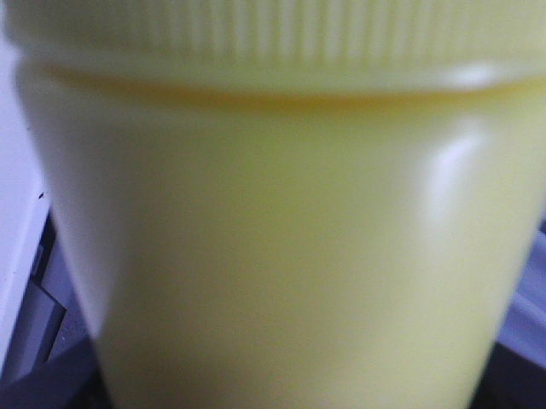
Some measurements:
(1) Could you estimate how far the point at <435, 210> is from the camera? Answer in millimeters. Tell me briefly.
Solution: The point at <435, 210> lies at roughly 73 mm from the camera.
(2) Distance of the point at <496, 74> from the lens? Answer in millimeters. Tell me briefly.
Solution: The range from the camera to the point at <496, 74> is 70 mm.
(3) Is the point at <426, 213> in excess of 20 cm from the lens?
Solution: Nope
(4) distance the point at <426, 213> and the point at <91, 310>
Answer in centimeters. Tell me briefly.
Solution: The distance of the point at <426, 213> from the point at <91, 310> is about 5.8 cm.
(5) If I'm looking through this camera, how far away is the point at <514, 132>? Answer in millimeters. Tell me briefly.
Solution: The z-distance from the camera to the point at <514, 132> is 70 mm.
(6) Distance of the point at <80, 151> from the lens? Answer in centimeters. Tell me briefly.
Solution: The camera sees the point at <80, 151> at a depth of 7.0 cm.
